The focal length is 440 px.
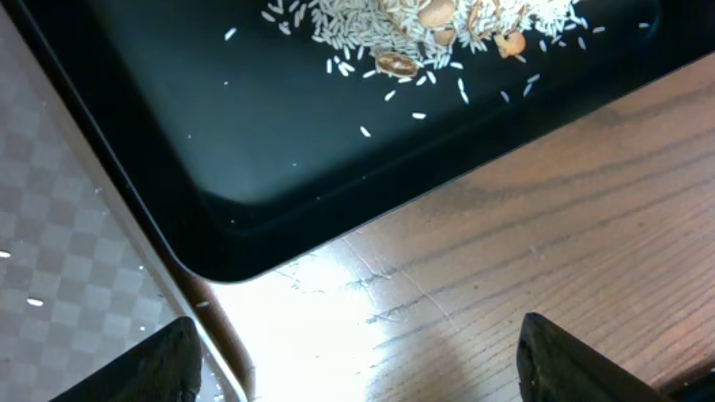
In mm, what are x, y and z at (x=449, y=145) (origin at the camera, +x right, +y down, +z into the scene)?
(46, -28, 222)

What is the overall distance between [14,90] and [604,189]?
0.30 metres

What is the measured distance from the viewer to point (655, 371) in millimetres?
277

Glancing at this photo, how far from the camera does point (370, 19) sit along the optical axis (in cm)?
20.6

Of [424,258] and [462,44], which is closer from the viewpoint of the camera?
[462,44]

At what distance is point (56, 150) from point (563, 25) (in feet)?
0.83

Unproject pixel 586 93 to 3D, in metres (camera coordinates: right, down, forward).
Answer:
(0.113, -0.053, 0.217)

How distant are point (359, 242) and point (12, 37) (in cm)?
18.5

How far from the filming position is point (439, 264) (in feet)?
0.79

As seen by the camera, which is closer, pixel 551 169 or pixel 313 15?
pixel 313 15

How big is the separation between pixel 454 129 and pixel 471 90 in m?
0.02

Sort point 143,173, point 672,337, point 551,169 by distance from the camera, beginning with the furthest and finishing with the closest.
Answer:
1. point 672,337
2. point 551,169
3. point 143,173

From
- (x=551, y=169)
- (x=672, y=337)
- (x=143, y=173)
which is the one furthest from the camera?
(x=672, y=337)

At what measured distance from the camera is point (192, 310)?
8.82 inches

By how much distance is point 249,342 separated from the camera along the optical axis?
23.7 cm

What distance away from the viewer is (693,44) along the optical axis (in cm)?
20.7

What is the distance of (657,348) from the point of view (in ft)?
0.90

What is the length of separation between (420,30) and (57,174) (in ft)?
0.60

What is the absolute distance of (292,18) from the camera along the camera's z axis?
0.20 meters

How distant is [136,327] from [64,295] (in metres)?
0.04

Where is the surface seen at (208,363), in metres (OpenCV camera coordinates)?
(-0.079, 0.086, 0.233)

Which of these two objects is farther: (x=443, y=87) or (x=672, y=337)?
(x=672, y=337)

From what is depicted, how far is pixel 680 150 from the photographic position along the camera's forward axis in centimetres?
24.6
